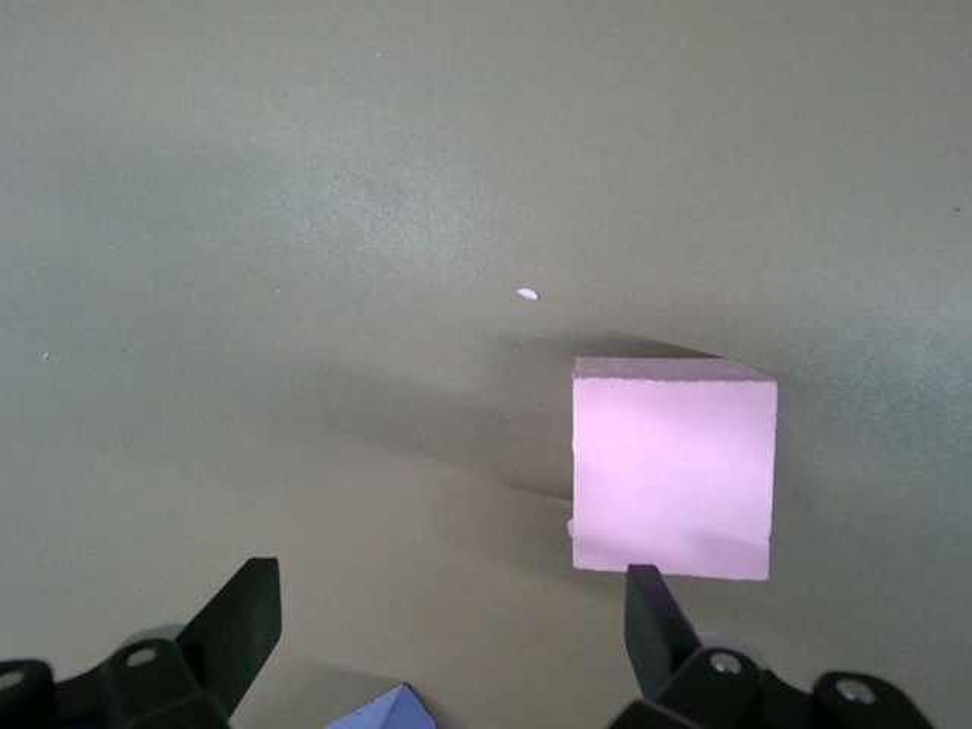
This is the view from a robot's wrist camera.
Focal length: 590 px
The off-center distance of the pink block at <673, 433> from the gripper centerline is seven centimetres to the right.
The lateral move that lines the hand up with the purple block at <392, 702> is three centimetres to the left.
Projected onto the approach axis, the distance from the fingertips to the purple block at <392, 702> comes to nine centimetres.
